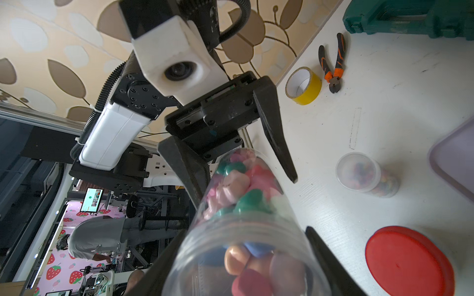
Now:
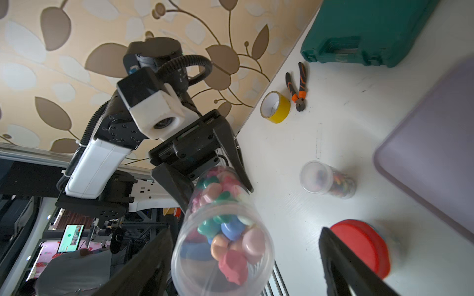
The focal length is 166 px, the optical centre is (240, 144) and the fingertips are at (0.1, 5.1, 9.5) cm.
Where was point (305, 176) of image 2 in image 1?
[342, 170]
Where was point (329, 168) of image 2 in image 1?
[377, 163]
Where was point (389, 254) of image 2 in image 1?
[454, 274]
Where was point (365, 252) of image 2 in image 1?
[426, 269]
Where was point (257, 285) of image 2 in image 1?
out of view
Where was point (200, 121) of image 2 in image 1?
[236, 81]
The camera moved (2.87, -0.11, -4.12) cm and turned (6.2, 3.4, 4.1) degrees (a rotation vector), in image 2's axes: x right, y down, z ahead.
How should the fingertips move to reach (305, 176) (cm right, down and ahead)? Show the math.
Same point in image 1: (342, 170)
Lens distortion: small
With the camera's turn undone = (342, 170) rotated by (-6.2, -3.4, -4.1) degrees = (333, 181)
Shift in x = 333 − 305 = 28 px
Pixels from centre = 333 − 240 = 93 px
Depth = (focal length × move right − pixels from centre × move ahead) / shift = (166 × 2.87 − 93 × (-4.12)) / 28 = (476.42 − (-383.16)) / 28 = 859.58 / 28 = 30.7 cm
Right of the camera ≈ 12.0 cm
Down from the camera ≈ 5.5 cm
From the fingertips = (right, down, depth) − fingertips = (12.0, 5.5, 30.7) − (0.1, 5.1, 9.5) = (11.9, 0.4, 21.2) cm
If I closed now, would that point be between the fingertips? no
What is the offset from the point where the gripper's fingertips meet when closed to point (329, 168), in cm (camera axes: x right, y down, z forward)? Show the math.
Same point in image 1: (377, 163)
Lens distortion: small
With the camera's turn undone = (377, 163) rotated by (-6.2, -3.4, -4.1) degrees = (365, 171)
Shift in x = 365 − 329 = 36 px
Pixels from centre = 365 − 240 = 125 px
Depth = (focal length × move right − pixels from centre × move ahead) / shift = (166 × 2.87 − 125 × (-4.12)) / 36 = (476.42 − (-515)) / 36 = 991.42 / 36 = 27.5 cm
Right of the camera ≈ 14.6 cm
Down from the camera ≈ 3.6 cm
From the fingertips = (right, down, depth) − fingertips = (14.6, 3.6, 27.5) − (0.1, 5.1, 9.5) = (14.5, -1.5, 18.0) cm
If I closed now, would that point be between the fingertips? no
